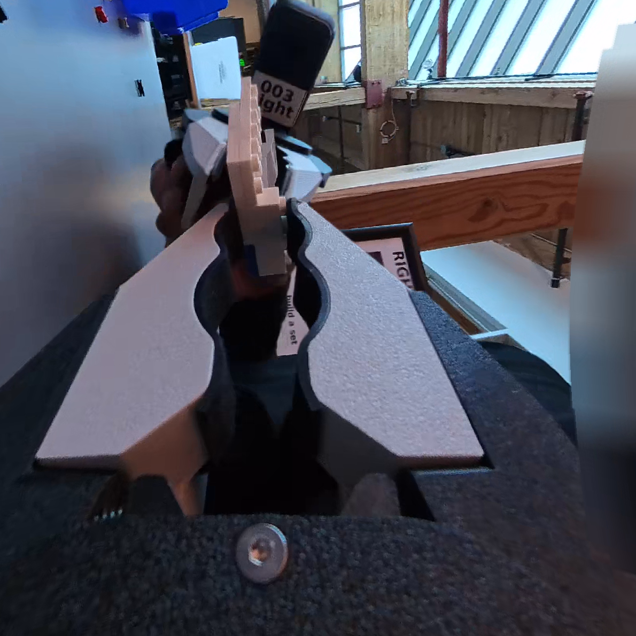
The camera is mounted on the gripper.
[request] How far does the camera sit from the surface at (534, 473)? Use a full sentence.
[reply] Looking through the camera, the surface at (534, 473) is about 0.071 m away.
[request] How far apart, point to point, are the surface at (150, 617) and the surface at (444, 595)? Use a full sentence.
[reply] The segment joining the surface at (150, 617) and the surface at (444, 595) has a length of 0.031 m.
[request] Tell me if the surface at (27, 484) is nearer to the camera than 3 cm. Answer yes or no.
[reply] no
